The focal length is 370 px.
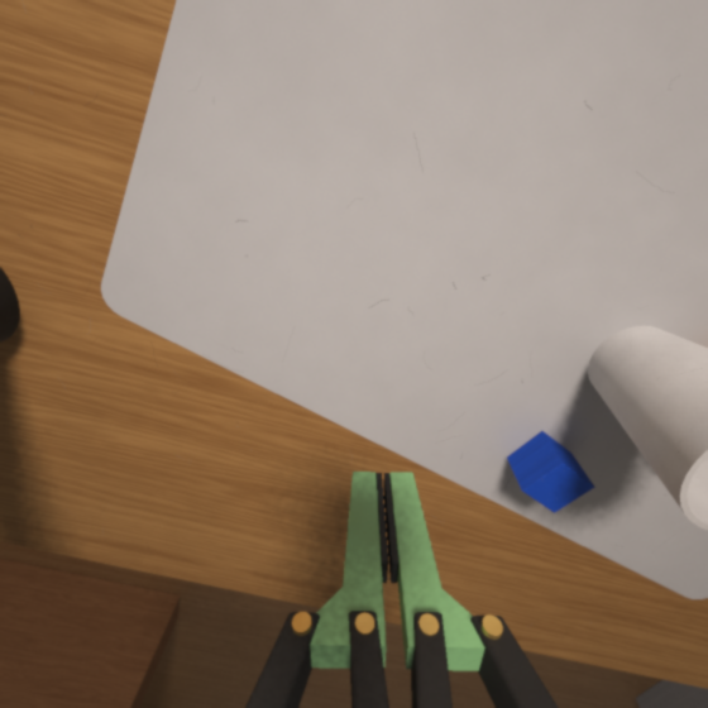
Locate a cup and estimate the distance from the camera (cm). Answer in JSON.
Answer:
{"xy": [660, 407], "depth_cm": 19.0}

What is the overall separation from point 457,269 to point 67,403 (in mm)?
323

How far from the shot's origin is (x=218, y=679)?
74.81 inches

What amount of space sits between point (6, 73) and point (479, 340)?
1.038 ft

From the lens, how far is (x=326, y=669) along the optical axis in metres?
1.798

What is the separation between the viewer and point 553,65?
0.186 m

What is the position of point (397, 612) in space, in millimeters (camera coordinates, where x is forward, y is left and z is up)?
(419, -50, -295)

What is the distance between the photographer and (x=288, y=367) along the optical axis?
275 millimetres

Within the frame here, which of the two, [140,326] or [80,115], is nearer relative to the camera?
[80,115]

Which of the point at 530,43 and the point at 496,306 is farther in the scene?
the point at 496,306

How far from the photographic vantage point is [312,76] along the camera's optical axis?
193 mm

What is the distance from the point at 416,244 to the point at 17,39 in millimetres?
238

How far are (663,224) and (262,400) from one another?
29.0 centimetres

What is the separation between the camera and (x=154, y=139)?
0.210 metres

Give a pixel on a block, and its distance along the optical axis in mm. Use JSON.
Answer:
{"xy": [549, 472], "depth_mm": 264}

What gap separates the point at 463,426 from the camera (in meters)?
0.293

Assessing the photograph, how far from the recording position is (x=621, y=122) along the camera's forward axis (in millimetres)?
196

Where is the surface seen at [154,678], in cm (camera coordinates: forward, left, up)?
(192.6, 104.5, -170.2)

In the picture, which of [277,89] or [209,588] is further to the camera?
[209,588]
